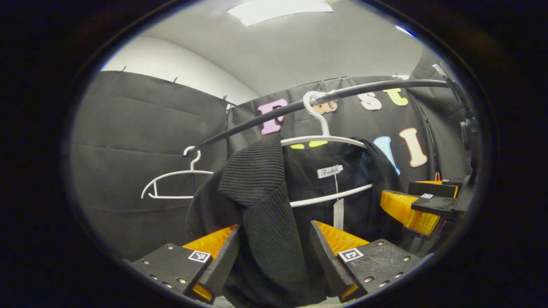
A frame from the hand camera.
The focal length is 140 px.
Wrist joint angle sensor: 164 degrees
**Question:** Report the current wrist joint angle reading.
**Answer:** The wrist joint angle reads 164 degrees.

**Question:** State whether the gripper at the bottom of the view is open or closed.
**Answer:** It is open.

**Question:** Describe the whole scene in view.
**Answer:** A dark garment with a ribbed section hangs on a white hanger from a dark rail, with an empty white hanger to its left. Behind them are black fabric-like panels with colourful letters on them, under a pale ceiling with a bright light. Black and orange gripper parts with square markers reach in from the bottom and right.

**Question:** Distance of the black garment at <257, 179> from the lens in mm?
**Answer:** 135 millimeters.

